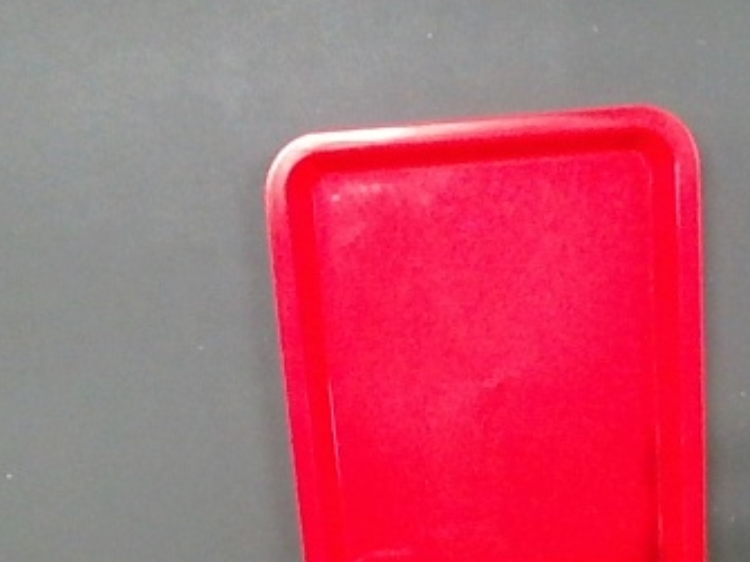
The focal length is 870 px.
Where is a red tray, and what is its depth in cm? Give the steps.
Location: (486, 372)
Edges: (284, 393), (704, 361)
Apparent size = sqrt((704 - 284)^2 + (393 - 361)^2) = 421 px
Physical size ≈ 26.8 cm
Distance from the camera = focal length * physical size / apparent size = 870 * 26.8 / 421 = 55.4 cm
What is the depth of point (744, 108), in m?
0.538
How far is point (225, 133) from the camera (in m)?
0.560
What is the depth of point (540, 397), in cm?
57.9
